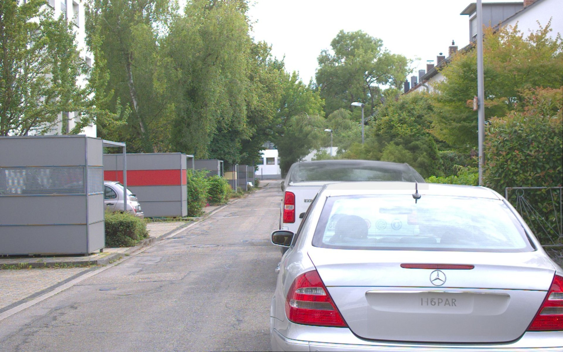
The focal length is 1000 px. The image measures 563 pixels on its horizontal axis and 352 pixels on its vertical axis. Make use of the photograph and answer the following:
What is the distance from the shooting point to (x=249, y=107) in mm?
52730

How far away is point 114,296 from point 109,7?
1569 inches

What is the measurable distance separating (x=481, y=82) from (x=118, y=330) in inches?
420

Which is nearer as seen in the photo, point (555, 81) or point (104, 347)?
point (104, 347)

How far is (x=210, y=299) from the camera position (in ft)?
40.3

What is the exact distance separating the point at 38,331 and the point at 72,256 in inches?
359

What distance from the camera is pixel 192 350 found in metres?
8.72

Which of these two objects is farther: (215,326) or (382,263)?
(215,326)

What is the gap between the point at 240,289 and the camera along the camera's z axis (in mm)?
13149

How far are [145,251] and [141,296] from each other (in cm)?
823

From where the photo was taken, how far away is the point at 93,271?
1683 cm

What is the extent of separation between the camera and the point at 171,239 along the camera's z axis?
83.9 ft

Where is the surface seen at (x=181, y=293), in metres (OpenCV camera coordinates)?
(-1.28, 1.56, 13.09)

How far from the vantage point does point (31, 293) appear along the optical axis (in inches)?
548

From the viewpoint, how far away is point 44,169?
62.1 ft

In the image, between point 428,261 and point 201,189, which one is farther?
point 201,189

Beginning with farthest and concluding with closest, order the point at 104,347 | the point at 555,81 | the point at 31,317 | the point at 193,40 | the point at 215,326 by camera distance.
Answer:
the point at 193,40
the point at 555,81
the point at 31,317
the point at 215,326
the point at 104,347

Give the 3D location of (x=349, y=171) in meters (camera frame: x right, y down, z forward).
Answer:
(0.91, -0.01, 13.08)

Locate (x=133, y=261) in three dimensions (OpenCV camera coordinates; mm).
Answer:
(-2750, 1659, 18864)

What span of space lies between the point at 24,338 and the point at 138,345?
1.42m

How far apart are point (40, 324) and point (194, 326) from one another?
1737mm

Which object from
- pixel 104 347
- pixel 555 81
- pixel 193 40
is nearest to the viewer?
pixel 104 347

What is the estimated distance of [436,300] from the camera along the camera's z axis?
5.21 metres
